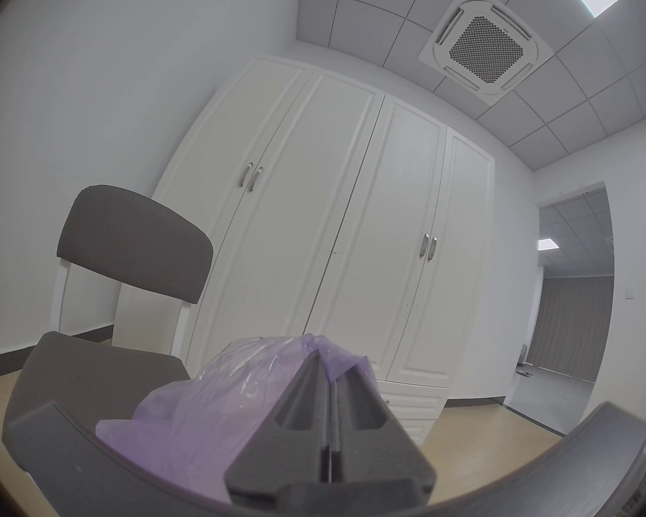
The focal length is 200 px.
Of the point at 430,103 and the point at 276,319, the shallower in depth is the point at 276,319.
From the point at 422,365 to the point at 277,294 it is 70.5 cm.
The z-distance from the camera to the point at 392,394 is 75.1 cm.
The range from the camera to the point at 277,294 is 72.3 cm.
